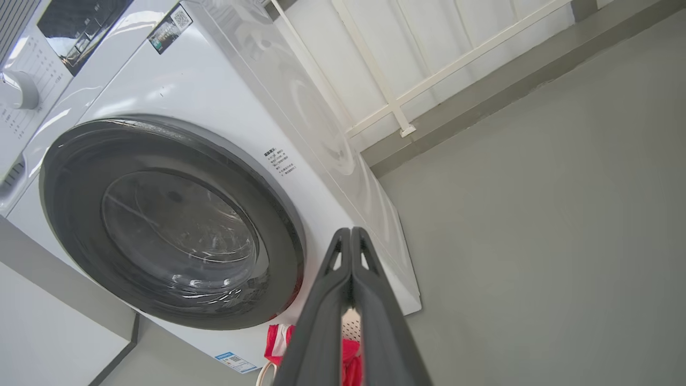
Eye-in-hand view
Camera distance of the spot at pixel (113, 152)? 15.5 inches
is the spot at pixel (275, 197) nearer to camera compared to the spot at pixel (203, 327) yep
How far does the spot at pixel (64, 194) lie from the point of view of this shot? 17.4 inches
Which is the more distant of the spot at pixel (49, 126) and the spot at pixel (223, 335)? the spot at pixel (223, 335)
In three-dimensional space, how far apart are the spot at pixel (196, 333) and the spot at pixel (49, 126)? 21.7 inches
Depth to the spot at pixel (196, 333), please. 27.4 inches
Estimate, in the real 3D scene, the distance from the spot at pixel (203, 327) to the spot at pixel (223, 335). 3.5 inches
